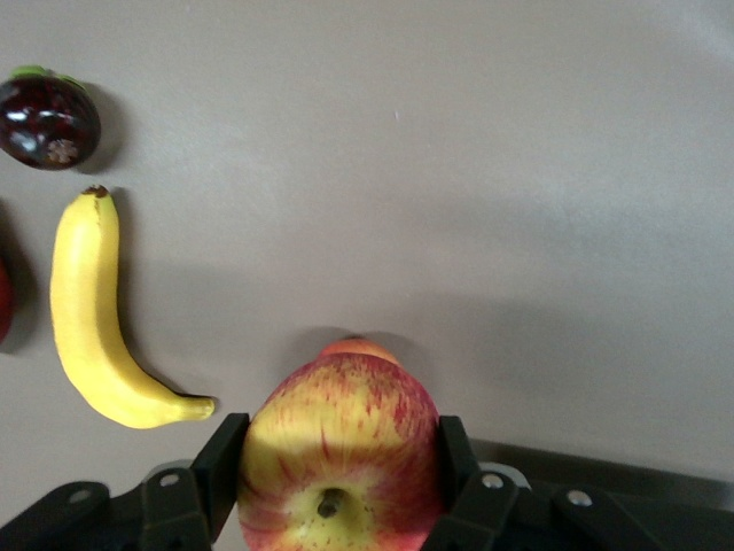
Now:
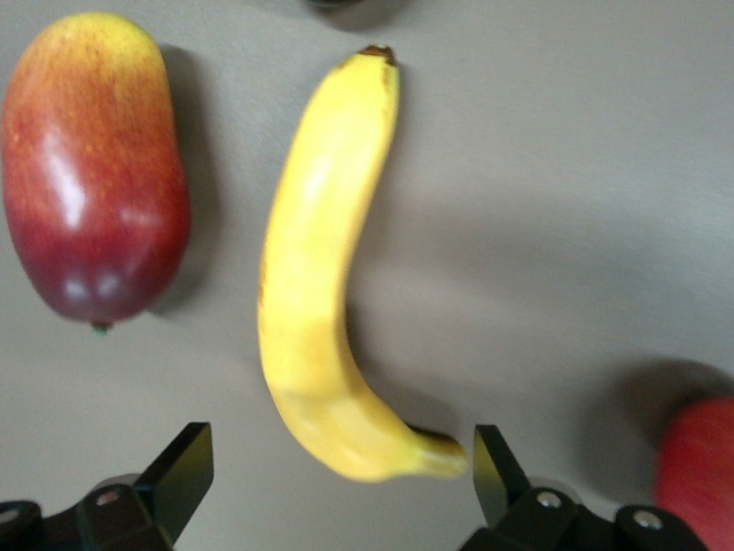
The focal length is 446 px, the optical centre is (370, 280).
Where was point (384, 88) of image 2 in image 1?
[96, 211]
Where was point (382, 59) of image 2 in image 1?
[93, 195]
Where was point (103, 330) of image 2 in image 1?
out of view
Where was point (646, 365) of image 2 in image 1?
[303, 333]
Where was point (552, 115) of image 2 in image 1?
[209, 203]
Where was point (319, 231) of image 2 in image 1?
[77, 291]
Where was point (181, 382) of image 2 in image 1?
[34, 394]
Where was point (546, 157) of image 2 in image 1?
[213, 226]
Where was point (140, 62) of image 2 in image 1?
out of view
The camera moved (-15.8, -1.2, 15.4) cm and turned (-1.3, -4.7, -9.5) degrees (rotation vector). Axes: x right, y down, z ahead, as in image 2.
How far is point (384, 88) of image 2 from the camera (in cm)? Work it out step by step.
Match in image 1: (96, 211)
Lens distortion: small
With the camera's turn undone = (96, 211) rotated by (1.3, 4.7, 9.5) degrees = (158, 164)
Disparity in x = 158 - 384 = -226 px
Pixels from centre = 158 - 370 = -212 px
Depth = (focal length · move right - pixels from centre · move ahead) / disparity = (446 · (-15.8) - (-212) · 15.4) / (-226) = (-7046.8 - (-3264.8)) / (-226) = -3782 / (-226) = 16.7 cm
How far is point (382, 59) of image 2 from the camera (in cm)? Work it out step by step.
Match in image 1: (93, 195)
Lens distortion: small
With the camera's turn undone = (93, 195) rotated by (1.3, 4.7, 9.5) degrees = (157, 149)
Disparity in x = 157 - 382 = -225 px
Pixels from centre = 157 - 370 = -213 px
Depth = (focal length · move right - pixels from centre · move ahead) / disparity = (446 · (-15.8) - (-213) · 15.4) / (-225) = (-7046.8 - (-3280.2)) / (-225) = -3766.6 / (-225) = 16.7 cm
